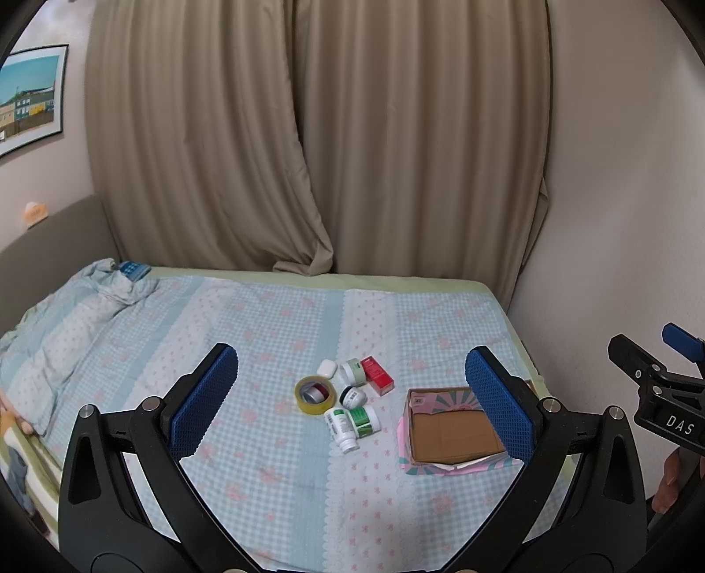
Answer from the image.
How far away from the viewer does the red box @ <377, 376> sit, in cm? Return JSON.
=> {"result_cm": 62.2}
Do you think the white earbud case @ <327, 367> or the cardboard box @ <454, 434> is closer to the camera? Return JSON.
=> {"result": "cardboard box"}
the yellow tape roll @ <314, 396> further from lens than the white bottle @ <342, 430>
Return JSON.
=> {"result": true}
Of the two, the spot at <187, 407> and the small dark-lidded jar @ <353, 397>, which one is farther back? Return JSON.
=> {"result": "small dark-lidded jar @ <353, 397>"}
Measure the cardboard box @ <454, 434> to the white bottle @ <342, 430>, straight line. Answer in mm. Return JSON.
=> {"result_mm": 253}
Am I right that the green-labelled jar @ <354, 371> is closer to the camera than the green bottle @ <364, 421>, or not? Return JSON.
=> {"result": false}
